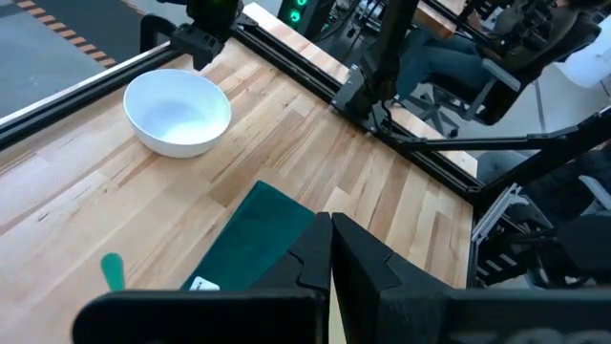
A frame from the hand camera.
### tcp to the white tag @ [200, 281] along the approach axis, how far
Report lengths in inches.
The white tag @ [200, 281]: 9.1 inches.

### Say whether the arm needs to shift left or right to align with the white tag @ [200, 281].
Left!

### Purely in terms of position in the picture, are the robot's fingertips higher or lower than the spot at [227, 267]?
The robot's fingertips are higher in the picture.

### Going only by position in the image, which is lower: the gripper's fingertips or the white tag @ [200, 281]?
In the image, the white tag @ [200, 281] appears lower than the gripper's fingertips.

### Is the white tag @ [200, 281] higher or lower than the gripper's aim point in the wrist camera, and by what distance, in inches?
Just 8.3 inches down.

